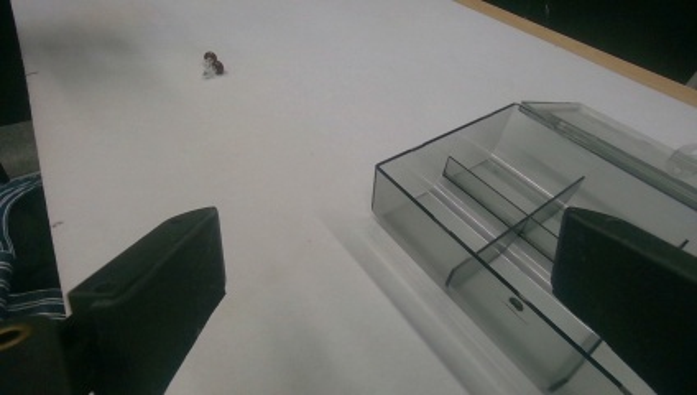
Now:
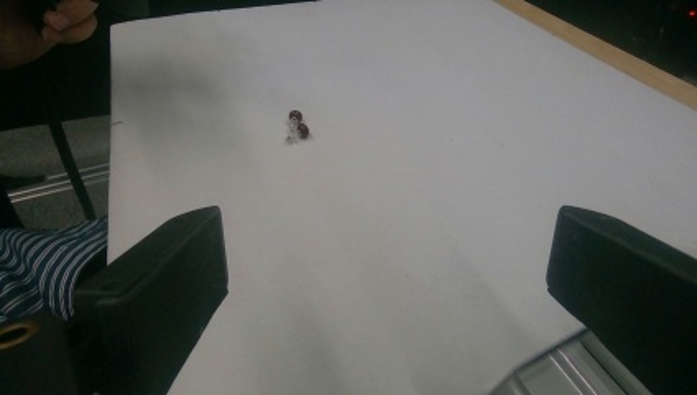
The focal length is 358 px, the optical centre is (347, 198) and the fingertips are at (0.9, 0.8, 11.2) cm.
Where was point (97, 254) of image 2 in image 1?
[24, 195]
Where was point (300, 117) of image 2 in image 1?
[214, 57]
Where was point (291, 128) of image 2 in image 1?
[206, 66]
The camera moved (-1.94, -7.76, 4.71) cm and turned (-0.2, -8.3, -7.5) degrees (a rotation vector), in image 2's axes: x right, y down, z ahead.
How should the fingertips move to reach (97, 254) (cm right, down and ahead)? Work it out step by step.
Match in image 1: (24, 195)
Lens distortion: small
Without the rotation = (24, 195) rotated by (0.2, 8.3, 7.5) degrees = (110, 160)
Disparity in y = 160 − 254 = -94 px
Pixels from centre = 160 − 198 = -38 px
Depth = (focal length × move down − pixels from centre × move ahead) ÷ disparity = (358 × (-7.76) − (-38) × 4.71) ÷ (-94) = (-2778.08 − (-178.98)) ÷ (-94) = -2599.1 ÷ (-94) = 27.6 cm
Right of the camera ≈ -19.4 cm
Down from the camera ≈ 4.4 cm
Offset = (right, down, depth) − fingertips = (-19.4, 4.4, 27.6) − (0.9, 0.8, 11.2) = (-20.3, 3.6, 16.4) cm
Between the fingers? no
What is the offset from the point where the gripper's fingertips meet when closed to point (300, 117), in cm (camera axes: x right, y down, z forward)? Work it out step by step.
Match in image 1: (214, 57)
Lens distortion: small
Without the rotation = (214, 57) rotated by (0.2, 8.3, 7.5) degrees = (289, 49)
Disparity in y = 49 − 117 = -68 px
Pixels from centre = 49 − 198 = -149 px
Depth = (focal length × move down − pixels from centre × move ahead) ÷ disparity = (358 × (-7.76) − (-149) × 4.71) ÷ (-68) = (-2778.08 − (-701.79)) ÷ (-68) = -2076.29 ÷ (-68) = 30.5 cm
Right of the camera = (x − centre x) × depth ÷ focal length = (300 − 347) × 30.5 ÷ 358 = -4.0 cm
Down from the camera = (y − centre y) × depth ÷ focal length = (117 − 198) × 30.5 ÷ 358 = -6.9 cm
Offset = (right, down, depth) − fingertips = (-4.0, -6.9, 30.5) − (0.9, 0.8, 11.2) = (-4.9, -7.7, 19.3) cm
Between the fingers? no
